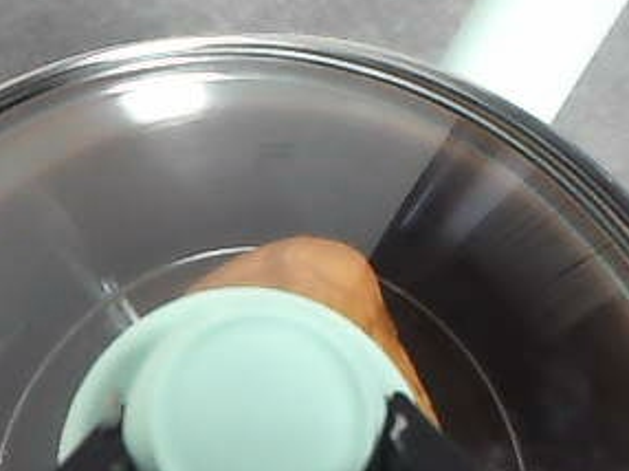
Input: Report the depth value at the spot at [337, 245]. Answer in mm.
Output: 191
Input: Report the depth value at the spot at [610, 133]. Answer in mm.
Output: 341
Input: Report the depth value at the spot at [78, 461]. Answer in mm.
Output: 105
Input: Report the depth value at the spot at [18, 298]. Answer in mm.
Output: 181
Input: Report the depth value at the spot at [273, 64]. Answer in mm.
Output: 176
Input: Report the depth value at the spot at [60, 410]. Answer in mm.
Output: 190
